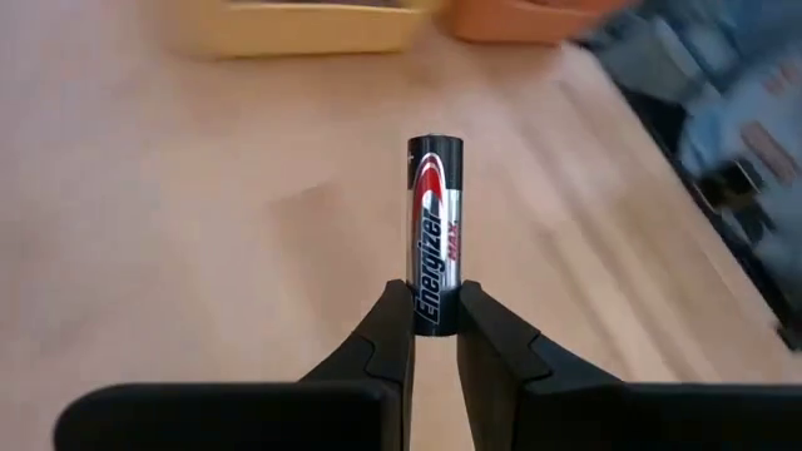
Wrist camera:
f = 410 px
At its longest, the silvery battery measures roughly 5 cm.
